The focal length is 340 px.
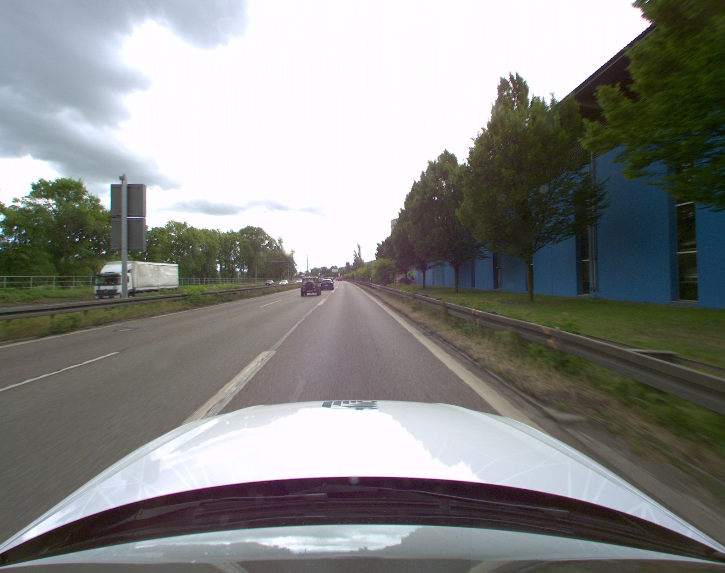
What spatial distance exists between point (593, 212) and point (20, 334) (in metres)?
24.2

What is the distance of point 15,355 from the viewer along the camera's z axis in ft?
22.2

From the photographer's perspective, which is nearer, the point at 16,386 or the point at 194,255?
the point at 16,386

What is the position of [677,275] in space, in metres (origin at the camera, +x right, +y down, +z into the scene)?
(14.81, -0.55, 16.72)

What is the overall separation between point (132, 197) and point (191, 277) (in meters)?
52.7

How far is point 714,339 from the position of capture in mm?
7569

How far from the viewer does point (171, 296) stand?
17.2m

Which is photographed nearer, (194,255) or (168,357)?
(168,357)

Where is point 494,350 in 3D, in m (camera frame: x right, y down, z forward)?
(2.36, 1.13, 6.26)

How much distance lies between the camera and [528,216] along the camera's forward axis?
65.0ft

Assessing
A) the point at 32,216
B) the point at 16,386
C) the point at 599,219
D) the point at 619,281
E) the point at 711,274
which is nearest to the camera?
the point at 16,386

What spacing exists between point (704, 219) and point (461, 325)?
14.5 m

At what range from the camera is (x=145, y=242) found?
1521 centimetres

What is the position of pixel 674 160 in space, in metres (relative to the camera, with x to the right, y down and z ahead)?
(7.48, -3.00, 8.39)

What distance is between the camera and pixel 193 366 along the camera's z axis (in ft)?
19.4

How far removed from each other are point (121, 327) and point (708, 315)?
1947 cm

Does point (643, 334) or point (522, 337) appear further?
point (643, 334)

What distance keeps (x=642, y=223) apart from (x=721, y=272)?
14.5 feet

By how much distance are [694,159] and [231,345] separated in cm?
1253

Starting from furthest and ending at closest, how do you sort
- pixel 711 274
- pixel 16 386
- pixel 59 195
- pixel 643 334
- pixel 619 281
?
pixel 59 195 > pixel 619 281 > pixel 711 274 > pixel 643 334 > pixel 16 386

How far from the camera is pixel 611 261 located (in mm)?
20288

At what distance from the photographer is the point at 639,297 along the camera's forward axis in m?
18.6

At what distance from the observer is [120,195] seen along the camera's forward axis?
14.7 metres
